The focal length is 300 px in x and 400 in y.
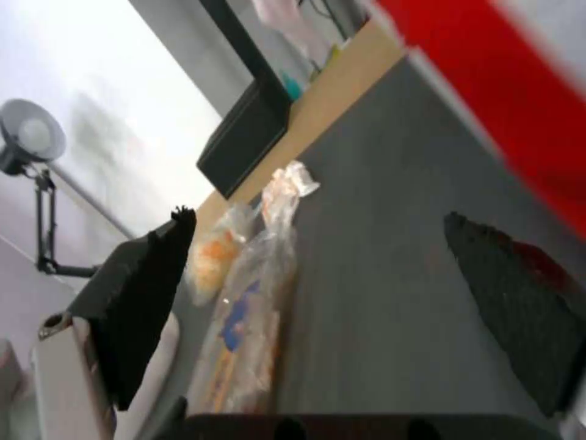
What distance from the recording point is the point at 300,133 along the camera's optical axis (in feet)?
1.92

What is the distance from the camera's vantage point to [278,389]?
0.914ft

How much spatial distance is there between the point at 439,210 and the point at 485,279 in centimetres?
16.5

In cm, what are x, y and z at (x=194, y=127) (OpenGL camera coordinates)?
(-27.0, 18.8, -79.8)

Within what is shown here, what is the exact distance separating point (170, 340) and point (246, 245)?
17.2cm

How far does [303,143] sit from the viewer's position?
21.60 inches

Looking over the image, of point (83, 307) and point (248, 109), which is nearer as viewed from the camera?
point (83, 307)

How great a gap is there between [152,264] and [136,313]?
1.3 centimetres

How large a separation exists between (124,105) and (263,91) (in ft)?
1.43

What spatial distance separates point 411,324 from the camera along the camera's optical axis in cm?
21.5

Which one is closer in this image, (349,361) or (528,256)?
(528,256)

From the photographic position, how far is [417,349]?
0.20m

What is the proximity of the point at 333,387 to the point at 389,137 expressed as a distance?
23.3 centimetres

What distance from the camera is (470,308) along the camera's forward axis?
0.621ft

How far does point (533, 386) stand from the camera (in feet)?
0.26

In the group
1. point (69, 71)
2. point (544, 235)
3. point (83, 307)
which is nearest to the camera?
point (83, 307)

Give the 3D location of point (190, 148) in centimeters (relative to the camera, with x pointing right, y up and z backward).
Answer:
(-29.5, 15.2, -83.6)

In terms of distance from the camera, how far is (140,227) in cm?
102.6

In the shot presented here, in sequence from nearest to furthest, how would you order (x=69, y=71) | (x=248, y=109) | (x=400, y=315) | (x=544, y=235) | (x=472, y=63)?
1. (x=472, y=63)
2. (x=544, y=235)
3. (x=400, y=315)
4. (x=248, y=109)
5. (x=69, y=71)

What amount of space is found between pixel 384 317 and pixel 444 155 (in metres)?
0.13

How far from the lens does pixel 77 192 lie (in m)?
0.97

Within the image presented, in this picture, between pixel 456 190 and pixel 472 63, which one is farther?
pixel 456 190

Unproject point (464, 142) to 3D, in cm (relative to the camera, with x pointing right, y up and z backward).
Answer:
(15.6, 5.4, -27.1)
